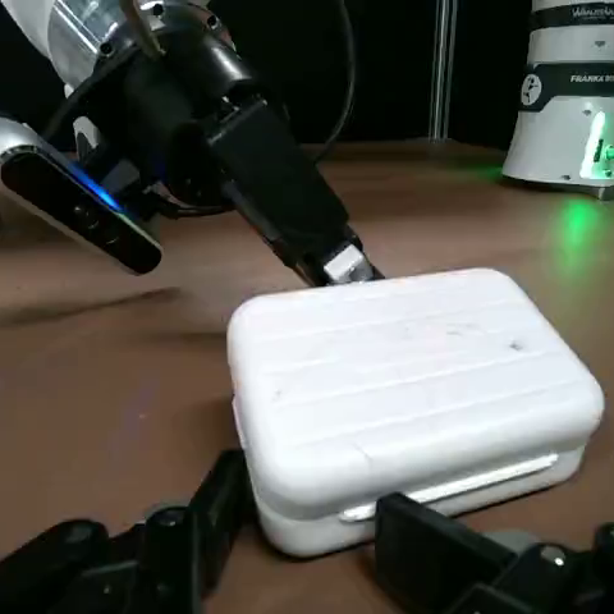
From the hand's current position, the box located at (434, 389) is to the right.
